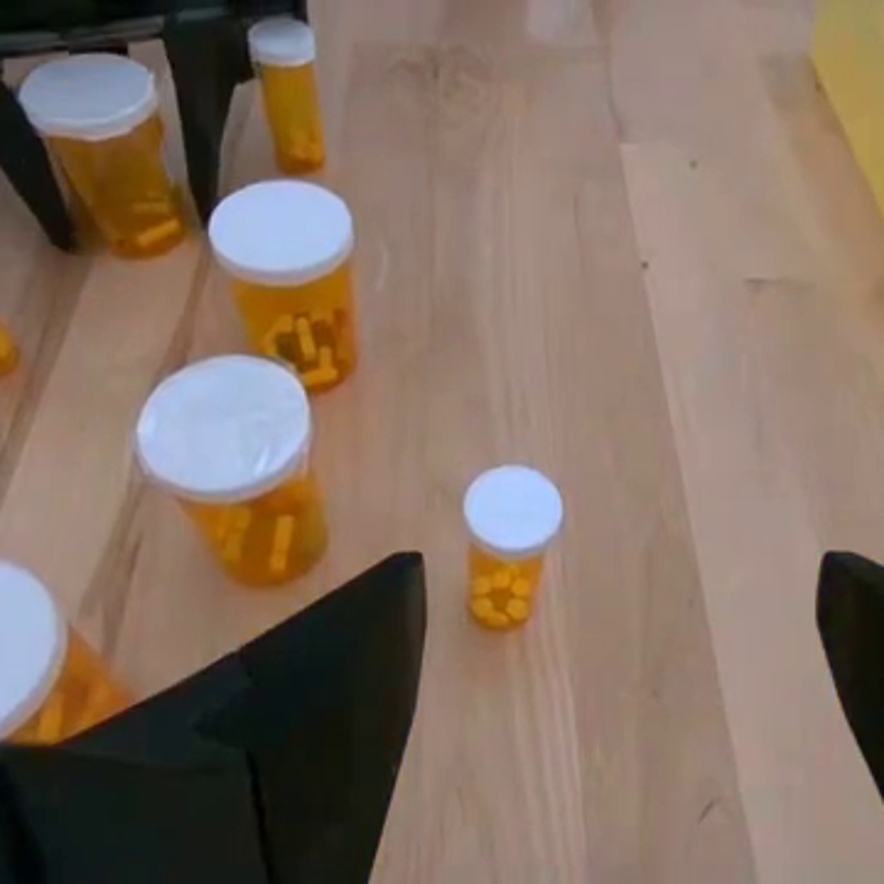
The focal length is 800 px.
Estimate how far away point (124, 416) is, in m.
0.29
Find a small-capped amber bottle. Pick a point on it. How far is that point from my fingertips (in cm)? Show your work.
Where the fingertips would meet: at (620, 580), depth ~ 10.9 cm
Small-capped amber bottle: at (509, 499), depth ~ 21.3 cm
Ahead = object depth - fingertip depth = 21.3 - 10.9 = 10.4 cm
Right of the fingertips ~ -2.0 cm
Down from the fingertips ~ -0.4 cm
Total distance = sqrt(ahead**2 + right**2 + down**2) = sqrt(10.4**2 + (-2.0)**2 + (-0.4)**2) = 10.6 cm
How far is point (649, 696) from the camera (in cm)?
24.8
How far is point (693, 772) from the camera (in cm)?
23.6
